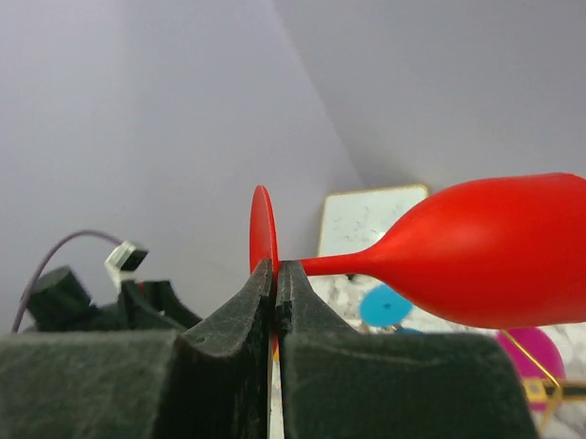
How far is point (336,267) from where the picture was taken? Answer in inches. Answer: The depth is 6.7 in.
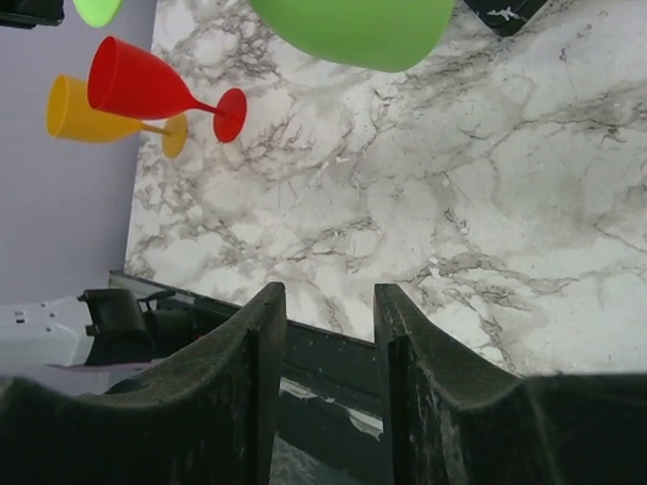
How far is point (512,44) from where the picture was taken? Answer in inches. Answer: The depth is 14.8 in.
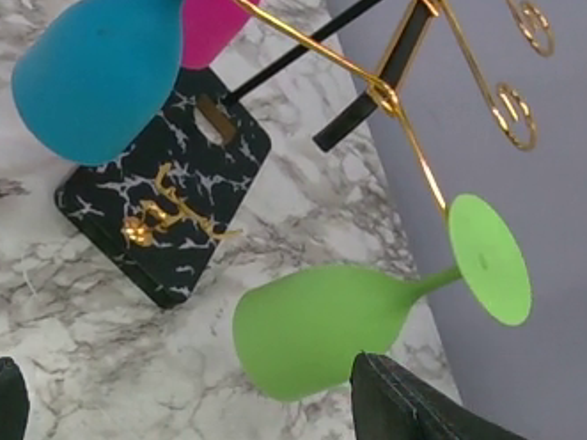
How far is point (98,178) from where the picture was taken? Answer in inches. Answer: The depth is 21.9 in.
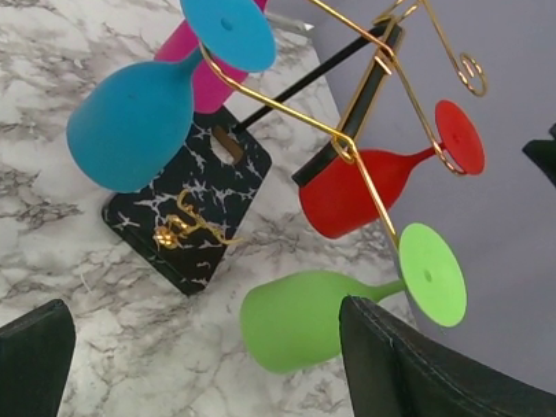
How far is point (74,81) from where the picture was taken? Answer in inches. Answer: The depth is 23.2 in.
